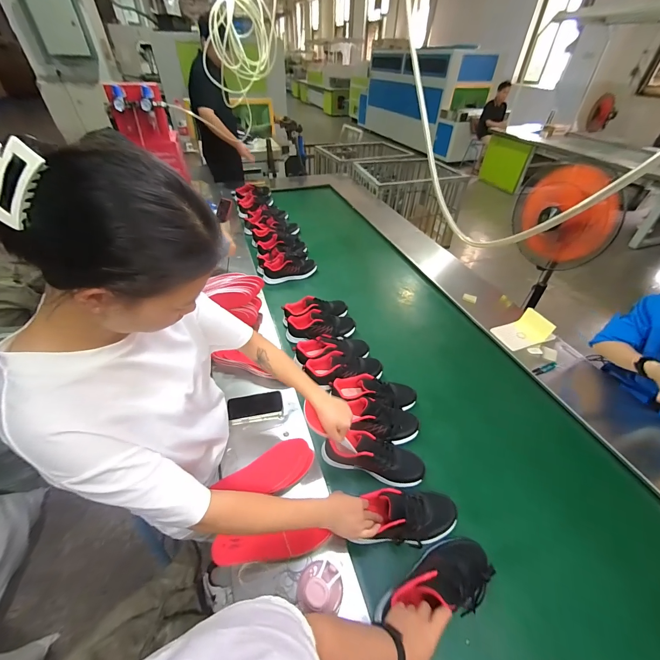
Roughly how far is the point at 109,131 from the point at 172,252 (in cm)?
113.6

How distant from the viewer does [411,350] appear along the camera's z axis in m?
1.28

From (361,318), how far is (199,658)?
1248 mm

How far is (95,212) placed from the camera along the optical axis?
1.041ft

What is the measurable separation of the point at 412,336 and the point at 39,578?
175.9 cm

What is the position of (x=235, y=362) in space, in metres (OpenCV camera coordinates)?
(-0.312, 0.106, 0.991)

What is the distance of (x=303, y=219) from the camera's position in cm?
200.3

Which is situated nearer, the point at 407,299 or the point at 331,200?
the point at 407,299

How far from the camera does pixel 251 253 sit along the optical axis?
1583 millimetres

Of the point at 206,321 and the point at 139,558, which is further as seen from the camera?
the point at 139,558

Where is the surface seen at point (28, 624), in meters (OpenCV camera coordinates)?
(-1.023, 1.001, 1.021)

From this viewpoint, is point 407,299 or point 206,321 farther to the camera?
point 407,299

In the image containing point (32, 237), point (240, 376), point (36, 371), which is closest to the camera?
point (32, 237)

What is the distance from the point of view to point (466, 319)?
1265mm

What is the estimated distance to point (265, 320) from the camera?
1.25 m

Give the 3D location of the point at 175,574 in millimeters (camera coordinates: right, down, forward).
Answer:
(-534, 845, 1039)

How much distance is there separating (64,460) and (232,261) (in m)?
1.21

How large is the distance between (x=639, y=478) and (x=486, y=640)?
0.59m

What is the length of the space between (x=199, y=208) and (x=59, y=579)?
156.3cm

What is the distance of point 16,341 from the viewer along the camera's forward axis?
422mm

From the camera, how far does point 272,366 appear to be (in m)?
0.73

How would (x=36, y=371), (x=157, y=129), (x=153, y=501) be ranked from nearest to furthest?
(x=36, y=371) < (x=153, y=501) < (x=157, y=129)

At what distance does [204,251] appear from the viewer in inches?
14.21
